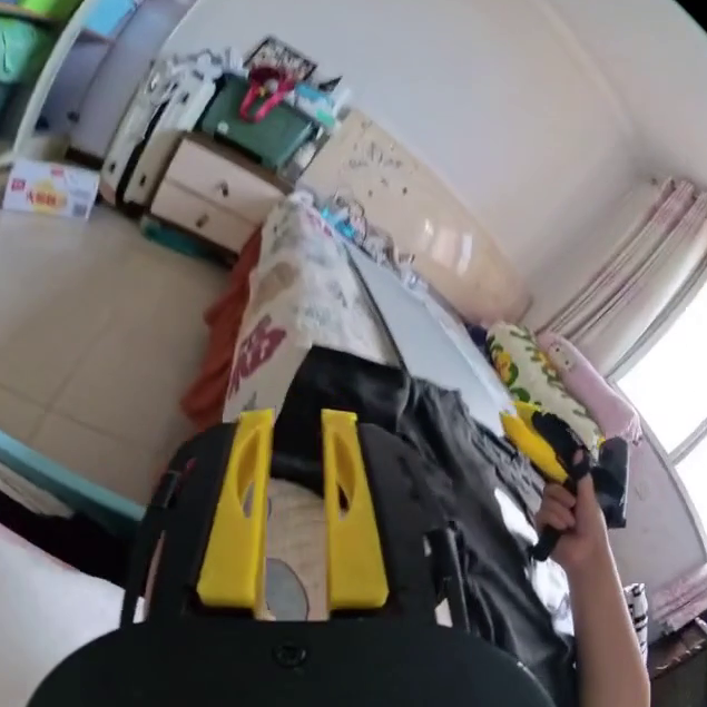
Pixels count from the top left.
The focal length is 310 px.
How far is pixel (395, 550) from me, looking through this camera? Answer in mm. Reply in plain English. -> That's 65 millimeters.
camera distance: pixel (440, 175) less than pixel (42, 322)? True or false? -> false
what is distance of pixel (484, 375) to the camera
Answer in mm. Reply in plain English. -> Its depth is about 1364 millimeters.
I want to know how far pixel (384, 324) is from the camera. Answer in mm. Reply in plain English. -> Approximately 641 millimeters.
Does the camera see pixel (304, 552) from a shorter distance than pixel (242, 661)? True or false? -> false
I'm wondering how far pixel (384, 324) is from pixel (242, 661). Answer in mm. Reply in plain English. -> Best guess: 624 millimeters.
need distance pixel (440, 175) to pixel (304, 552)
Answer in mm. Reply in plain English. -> Somewhere around 2505 millimeters.
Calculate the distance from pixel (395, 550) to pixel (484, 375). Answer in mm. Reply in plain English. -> Roughly 1425 millimeters.
